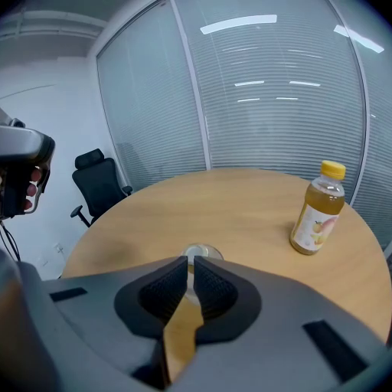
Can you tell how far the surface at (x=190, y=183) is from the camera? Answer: 586 millimetres
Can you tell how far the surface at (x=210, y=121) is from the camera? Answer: 667 millimetres
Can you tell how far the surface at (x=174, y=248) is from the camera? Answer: 243 millimetres
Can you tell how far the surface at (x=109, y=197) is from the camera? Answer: 1139 millimetres
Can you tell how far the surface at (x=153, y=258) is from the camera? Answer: 223 millimetres
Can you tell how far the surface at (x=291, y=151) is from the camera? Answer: 555 millimetres
